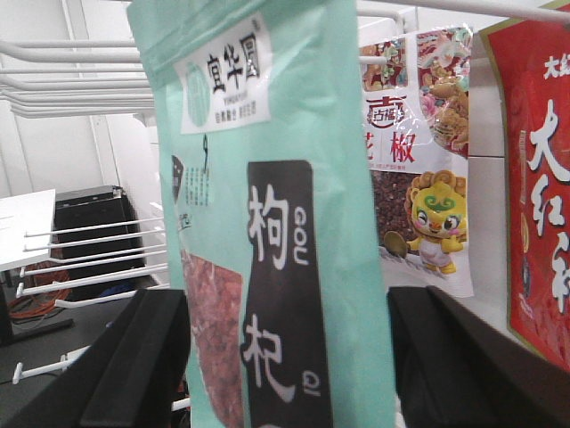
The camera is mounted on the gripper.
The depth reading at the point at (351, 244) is 9.9 cm.
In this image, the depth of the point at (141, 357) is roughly 9.0 cm.
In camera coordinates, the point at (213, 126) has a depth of 15.5 cm.
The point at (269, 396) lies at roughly 11.5 cm from the camera.
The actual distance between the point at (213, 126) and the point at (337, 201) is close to 7.3 cm.
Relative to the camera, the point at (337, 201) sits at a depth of 9.8 cm.
